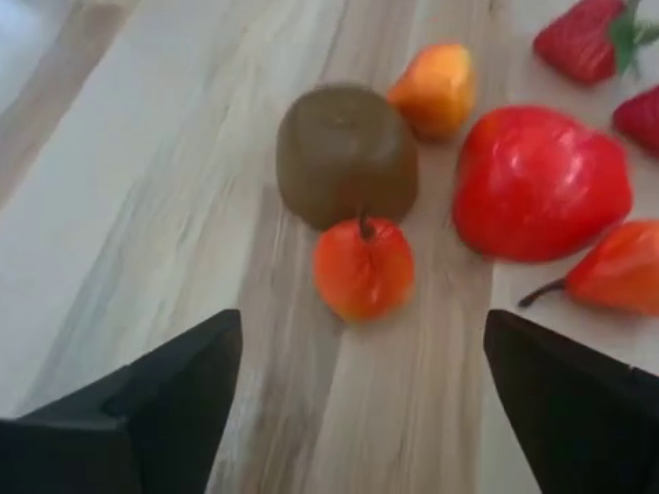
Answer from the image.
Q: The spot at x=449, y=25 is how far from the spot at x=446, y=454 (centimetres)?
A: About 17.9cm.
Q: Need the closer of the spot at x=449, y=25 and the spot at x=533, y=290 to the camera.
A: The spot at x=533, y=290.
Q: How far away does the spot at x=446, y=454 sit from the point where this was shot (centimetres)?
A: About 12.1cm.
Q: what is distance of the spot at x=102, y=261 to the camera
(Unit: centimetres)
A: About 15.1cm.
